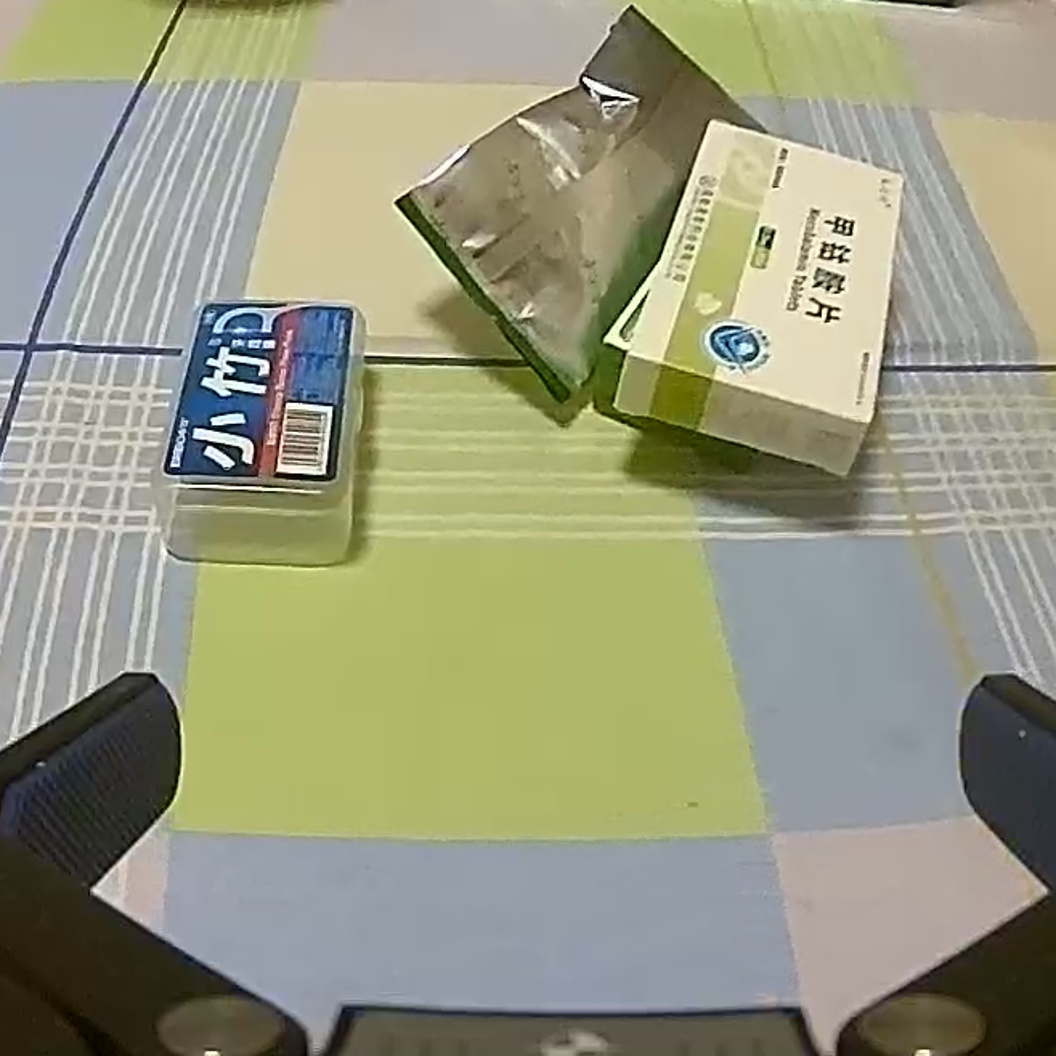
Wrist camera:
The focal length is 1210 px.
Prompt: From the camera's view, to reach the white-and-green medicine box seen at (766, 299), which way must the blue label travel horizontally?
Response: right

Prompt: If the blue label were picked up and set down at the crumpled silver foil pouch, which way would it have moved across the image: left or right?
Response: right

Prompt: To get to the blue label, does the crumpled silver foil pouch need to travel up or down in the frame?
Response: down

